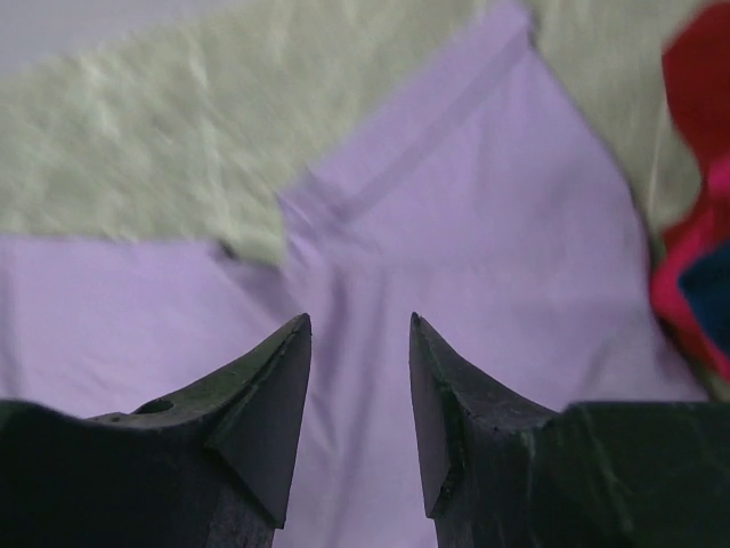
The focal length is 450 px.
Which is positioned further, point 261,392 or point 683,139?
point 683,139

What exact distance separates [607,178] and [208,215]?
27.8 centimetres

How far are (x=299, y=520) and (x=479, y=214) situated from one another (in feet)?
0.802

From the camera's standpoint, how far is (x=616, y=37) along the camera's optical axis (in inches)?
9.91

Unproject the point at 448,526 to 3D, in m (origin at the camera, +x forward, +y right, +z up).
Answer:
(0.080, 0.013, -0.046)

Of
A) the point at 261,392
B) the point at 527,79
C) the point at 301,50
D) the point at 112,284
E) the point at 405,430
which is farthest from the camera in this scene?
the point at 112,284

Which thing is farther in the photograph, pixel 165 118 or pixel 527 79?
pixel 165 118

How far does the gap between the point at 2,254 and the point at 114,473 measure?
512 millimetres

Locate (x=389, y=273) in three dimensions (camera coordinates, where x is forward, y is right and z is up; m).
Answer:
(0.296, 0.010, -0.001)

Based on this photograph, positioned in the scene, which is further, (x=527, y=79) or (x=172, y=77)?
(x=172, y=77)

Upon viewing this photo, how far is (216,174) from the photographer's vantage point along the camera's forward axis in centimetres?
34.6

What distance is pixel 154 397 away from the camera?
0.363 m

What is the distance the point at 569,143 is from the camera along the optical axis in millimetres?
259

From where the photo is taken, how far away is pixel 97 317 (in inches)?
15.22

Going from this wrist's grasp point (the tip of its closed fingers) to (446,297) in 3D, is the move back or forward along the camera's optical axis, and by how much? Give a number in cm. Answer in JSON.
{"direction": "forward", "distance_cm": 13.3}

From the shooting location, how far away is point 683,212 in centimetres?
23.9

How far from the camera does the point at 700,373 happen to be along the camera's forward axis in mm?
233

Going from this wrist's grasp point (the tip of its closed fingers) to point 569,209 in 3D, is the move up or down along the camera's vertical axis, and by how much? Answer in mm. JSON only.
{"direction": "up", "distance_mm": 54}

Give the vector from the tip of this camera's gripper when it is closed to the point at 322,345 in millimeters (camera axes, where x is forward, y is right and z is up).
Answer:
(162, -31, -32)

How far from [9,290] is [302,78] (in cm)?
35.5

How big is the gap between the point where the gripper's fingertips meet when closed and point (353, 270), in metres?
0.157

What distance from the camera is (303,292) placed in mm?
317

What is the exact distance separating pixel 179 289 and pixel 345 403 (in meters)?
0.163

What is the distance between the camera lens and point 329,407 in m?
0.309

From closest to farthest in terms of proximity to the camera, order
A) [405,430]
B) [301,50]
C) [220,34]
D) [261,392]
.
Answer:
1. [261,392]
2. [405,430]
3. [301,50]
4. [220,34]

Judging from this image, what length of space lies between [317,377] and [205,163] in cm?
18.6

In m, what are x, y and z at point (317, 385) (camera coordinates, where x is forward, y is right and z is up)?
(0.312, -0.039, -0.079)
